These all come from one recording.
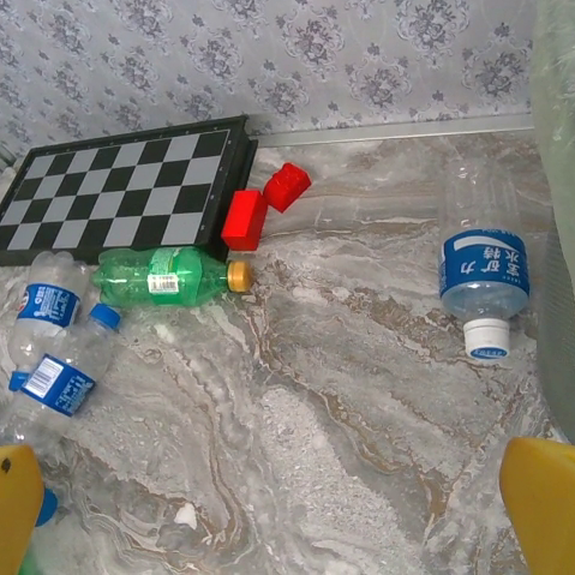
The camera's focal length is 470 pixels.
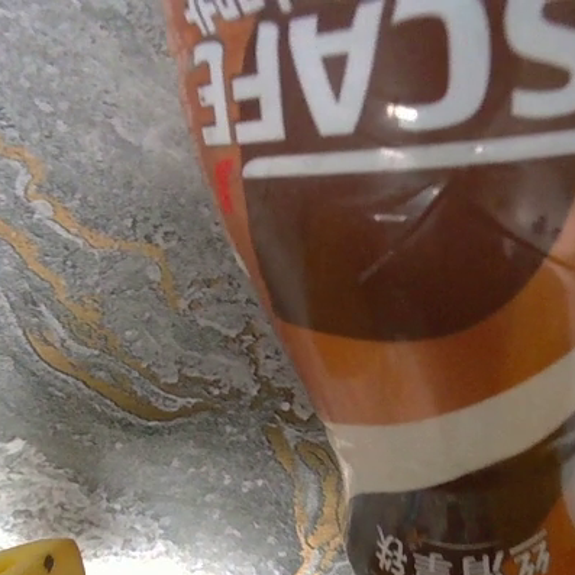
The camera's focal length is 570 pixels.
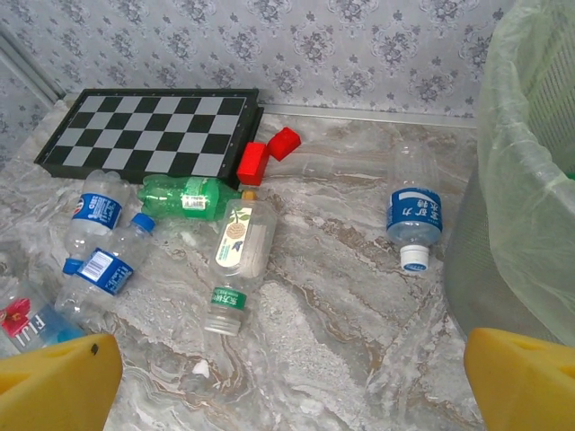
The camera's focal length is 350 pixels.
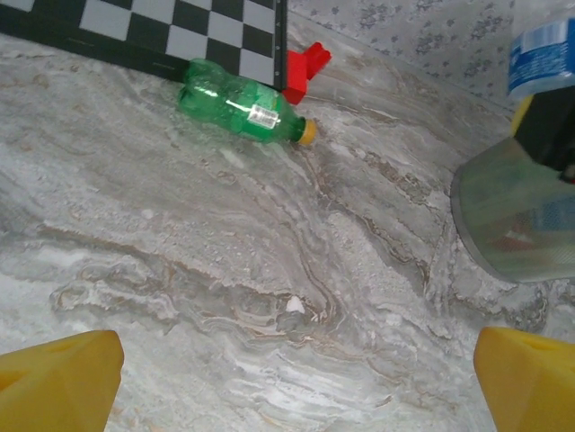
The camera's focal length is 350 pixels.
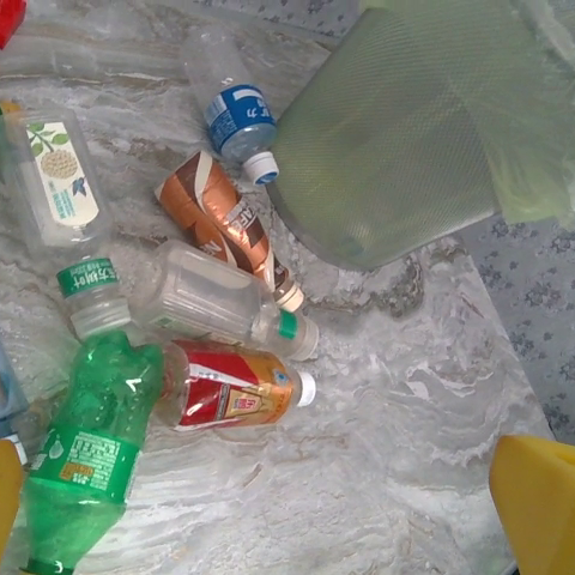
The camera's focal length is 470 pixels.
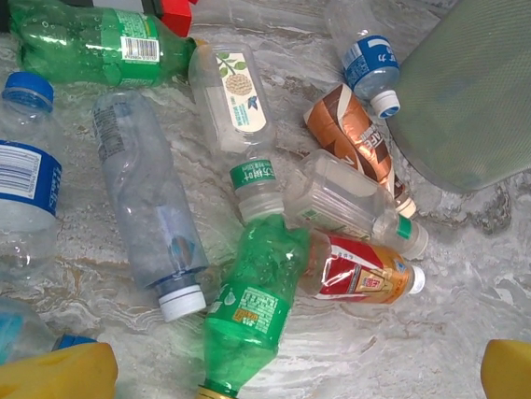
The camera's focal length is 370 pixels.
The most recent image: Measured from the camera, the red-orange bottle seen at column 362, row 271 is 31.8 centimeters away.
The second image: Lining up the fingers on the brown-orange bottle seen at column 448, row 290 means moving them 1.1 centimeters right and 5.5 centimeters up.
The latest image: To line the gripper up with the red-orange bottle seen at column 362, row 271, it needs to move 5.8 centimeters right.
